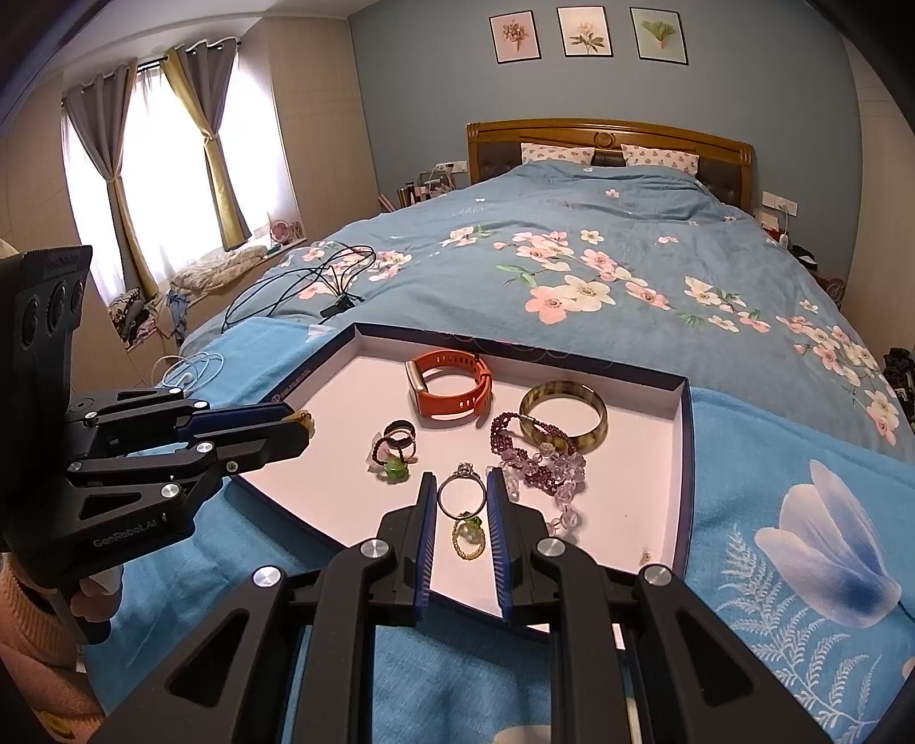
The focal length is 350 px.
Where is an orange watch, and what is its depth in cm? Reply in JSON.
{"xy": [474, 401], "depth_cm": 24.2}
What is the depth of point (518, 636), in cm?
13.4
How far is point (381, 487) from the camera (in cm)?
21.4
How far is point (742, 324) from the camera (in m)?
0.458
